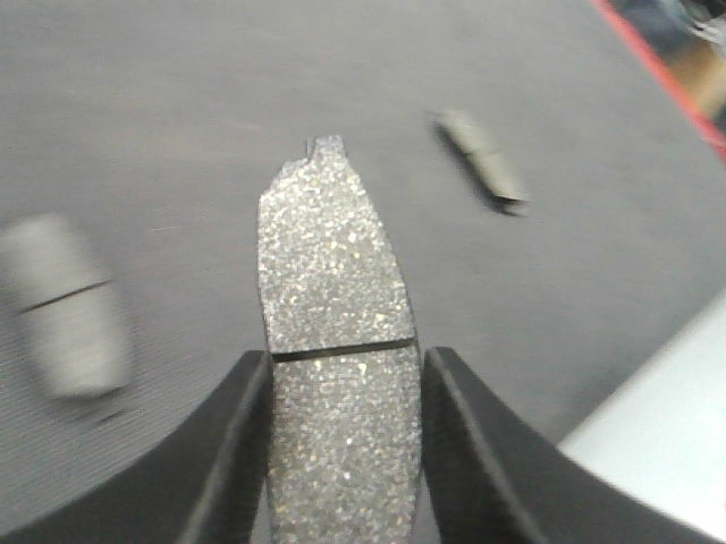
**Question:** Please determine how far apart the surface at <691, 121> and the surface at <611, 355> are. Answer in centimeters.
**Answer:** 44.1 centimeters

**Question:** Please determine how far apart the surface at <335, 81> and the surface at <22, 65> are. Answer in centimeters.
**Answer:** 23.0 centimeters

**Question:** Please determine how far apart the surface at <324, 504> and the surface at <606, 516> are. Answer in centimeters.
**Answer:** 6.7 centimeters

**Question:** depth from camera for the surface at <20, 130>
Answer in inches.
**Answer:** 13.2 inches

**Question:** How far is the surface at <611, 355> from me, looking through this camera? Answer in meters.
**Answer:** 0.453 meters

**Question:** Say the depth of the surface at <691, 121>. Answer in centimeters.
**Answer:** 73.1 centimeters

